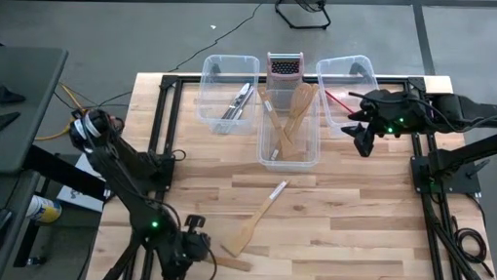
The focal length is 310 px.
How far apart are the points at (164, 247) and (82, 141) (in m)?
0.294
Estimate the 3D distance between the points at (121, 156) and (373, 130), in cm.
64.1
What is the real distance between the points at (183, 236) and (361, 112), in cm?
55.5
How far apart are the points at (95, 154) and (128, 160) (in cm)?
19.5
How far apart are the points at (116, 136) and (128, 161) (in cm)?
16.8
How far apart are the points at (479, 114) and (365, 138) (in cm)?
23.0
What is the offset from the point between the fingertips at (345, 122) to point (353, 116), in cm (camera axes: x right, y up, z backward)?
2.0, 1.5, 0.1
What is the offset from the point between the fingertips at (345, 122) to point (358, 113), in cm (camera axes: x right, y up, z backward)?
3.0, 2.2, 1.5
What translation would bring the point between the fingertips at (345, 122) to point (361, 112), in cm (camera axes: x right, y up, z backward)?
3.6, 2.4, 2.1
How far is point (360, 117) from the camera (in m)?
0.805
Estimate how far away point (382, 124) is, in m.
0.711
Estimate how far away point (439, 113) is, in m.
0.628
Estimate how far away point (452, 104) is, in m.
0.619
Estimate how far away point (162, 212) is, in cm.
71.6
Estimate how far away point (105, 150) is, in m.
0.646
